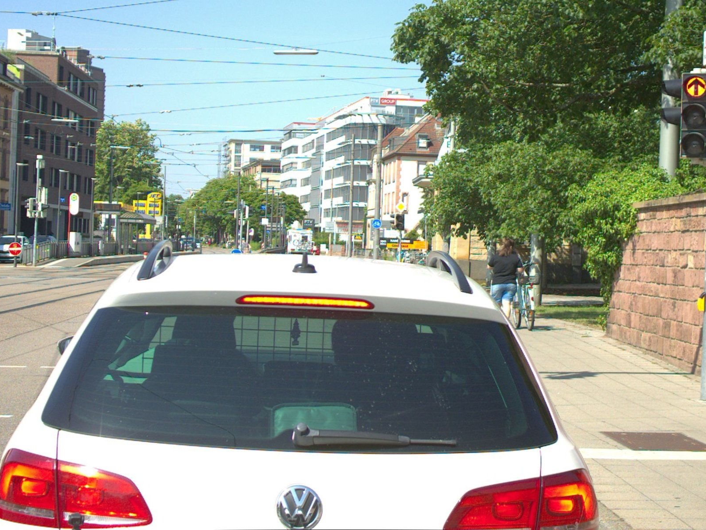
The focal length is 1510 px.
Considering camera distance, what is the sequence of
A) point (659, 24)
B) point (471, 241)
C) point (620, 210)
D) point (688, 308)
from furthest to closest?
point (471, 241), point (659, 24), point (620, 210), point (688, 308)

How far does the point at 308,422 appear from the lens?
392 cm

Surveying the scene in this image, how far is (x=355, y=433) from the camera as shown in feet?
12.5

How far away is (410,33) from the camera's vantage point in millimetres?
27943

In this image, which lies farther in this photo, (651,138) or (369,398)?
(651,138)

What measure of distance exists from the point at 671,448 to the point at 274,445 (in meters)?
7.90

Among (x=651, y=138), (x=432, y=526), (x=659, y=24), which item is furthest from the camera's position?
(x=651, y=138)

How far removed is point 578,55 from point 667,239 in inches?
274

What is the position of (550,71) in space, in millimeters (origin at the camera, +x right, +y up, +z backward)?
(3463, 3373, -26534)

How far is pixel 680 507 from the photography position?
8531mm

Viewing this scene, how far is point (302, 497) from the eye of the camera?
11.8ft

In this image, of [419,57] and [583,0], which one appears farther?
[419,57]

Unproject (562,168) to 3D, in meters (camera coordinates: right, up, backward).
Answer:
(5.35, 2.47, -38.71)

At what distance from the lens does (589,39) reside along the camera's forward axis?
25303mm

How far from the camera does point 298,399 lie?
3801mm

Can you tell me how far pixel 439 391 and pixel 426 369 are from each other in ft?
0.32

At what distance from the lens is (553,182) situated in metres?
40.1

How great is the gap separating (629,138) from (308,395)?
38138 millimetres

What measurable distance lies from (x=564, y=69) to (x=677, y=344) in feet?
26.3

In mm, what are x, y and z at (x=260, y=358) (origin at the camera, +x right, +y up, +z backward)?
(-240, -240, -3921)

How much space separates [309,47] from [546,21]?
32042 mm

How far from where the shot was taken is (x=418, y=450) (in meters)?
3.72

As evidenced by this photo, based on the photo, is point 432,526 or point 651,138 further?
point 651,138
